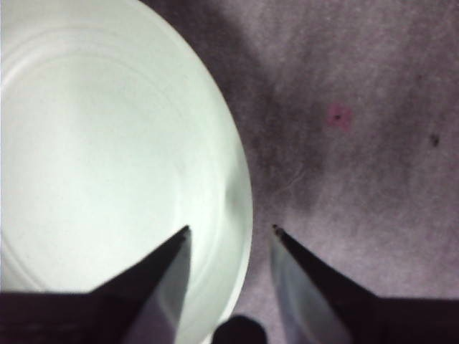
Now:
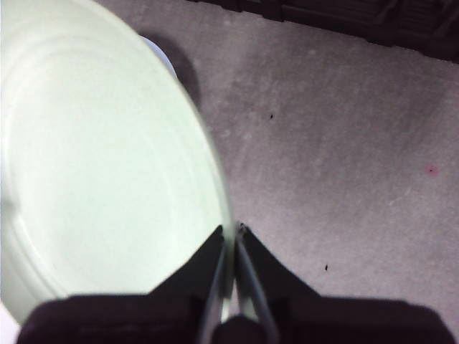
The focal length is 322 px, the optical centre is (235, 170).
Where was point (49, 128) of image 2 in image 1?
out of view
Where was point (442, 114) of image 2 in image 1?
out of view
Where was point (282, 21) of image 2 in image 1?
out of view
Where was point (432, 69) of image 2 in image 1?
out of view
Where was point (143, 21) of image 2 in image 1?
out of view
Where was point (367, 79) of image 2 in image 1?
out of view
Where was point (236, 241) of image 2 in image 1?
on the gripper
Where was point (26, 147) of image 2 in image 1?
out of view
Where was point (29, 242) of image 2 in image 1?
out of view
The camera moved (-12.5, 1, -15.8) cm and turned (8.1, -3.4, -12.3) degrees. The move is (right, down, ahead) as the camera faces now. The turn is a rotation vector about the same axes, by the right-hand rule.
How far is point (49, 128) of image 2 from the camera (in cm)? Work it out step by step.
Same point in image 1: out of view, so can't triangulate
Depth by eye ≈ 18.2 cm
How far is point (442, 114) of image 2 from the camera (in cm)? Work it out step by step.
Same point in image 1: out of view, so can't triangulate
Depth by eye ≈ 29.3 cm
